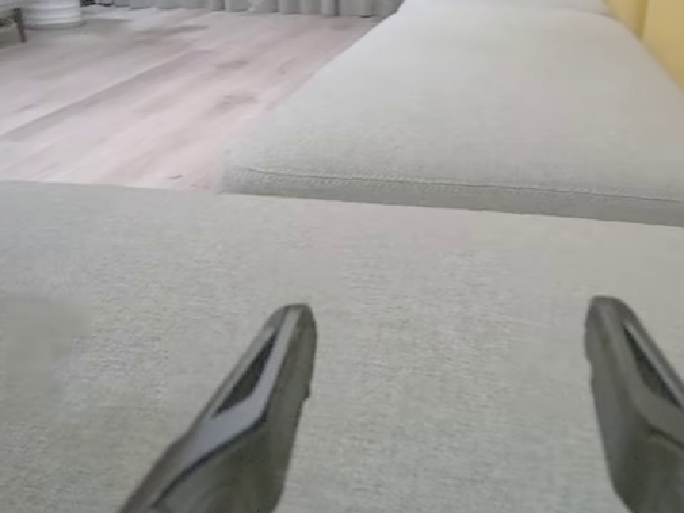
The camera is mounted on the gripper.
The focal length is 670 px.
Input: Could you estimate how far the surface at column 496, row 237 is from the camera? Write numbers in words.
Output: Forty centimetres.
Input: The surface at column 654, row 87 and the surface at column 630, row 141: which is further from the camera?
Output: The surface at column 654, row 87.
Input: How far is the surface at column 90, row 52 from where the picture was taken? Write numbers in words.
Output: Two hundred ninety centimetres.
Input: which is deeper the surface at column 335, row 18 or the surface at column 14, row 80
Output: The surface at column 335, row 18.
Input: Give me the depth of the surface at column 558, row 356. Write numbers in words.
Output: Twenty-eight centimetres.
